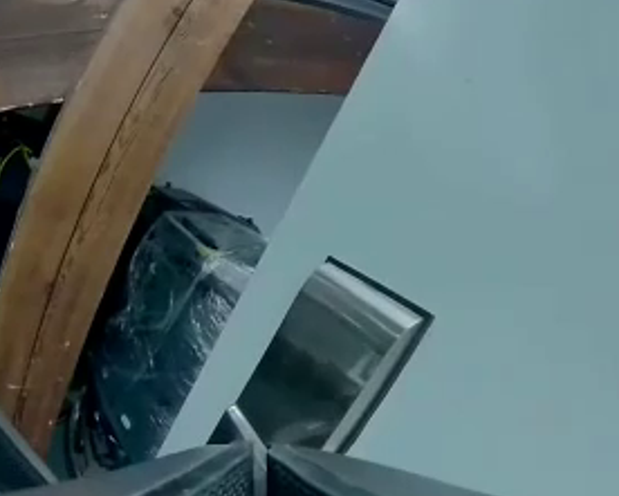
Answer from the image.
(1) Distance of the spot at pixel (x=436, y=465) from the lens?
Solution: around 0.111 m
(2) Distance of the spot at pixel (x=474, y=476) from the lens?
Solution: around 0.101 m
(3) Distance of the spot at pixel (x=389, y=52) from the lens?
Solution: around 0.212 m
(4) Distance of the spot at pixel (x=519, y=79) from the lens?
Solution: around 0.145 m
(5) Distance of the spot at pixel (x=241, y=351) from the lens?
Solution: around 0.208 m
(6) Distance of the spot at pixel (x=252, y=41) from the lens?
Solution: around 0.613 m
